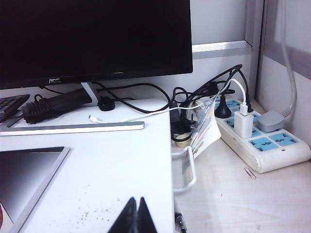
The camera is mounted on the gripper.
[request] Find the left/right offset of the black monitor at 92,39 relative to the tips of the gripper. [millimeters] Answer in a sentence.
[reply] Seen from the wrist camera, the black monitor at 92,39 is offset from the fingertips by 119 millimeters to the left.
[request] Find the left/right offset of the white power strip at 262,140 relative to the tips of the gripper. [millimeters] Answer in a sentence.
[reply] Seen from the wrist camera, the white power strip at 262,140 is offset from the fingertips by 183 millimeters to the right.
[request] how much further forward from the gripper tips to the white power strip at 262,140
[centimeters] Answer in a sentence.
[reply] The fingertips would draw level with the white power strip at 262,140 after a forward move of 24.4 centimeters.
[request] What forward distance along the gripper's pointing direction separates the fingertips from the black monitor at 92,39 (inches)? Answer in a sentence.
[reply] Counting only the direction the gripper points, the black monitor at 92,39 is ahead of the jaw tips by 13.9 inches.
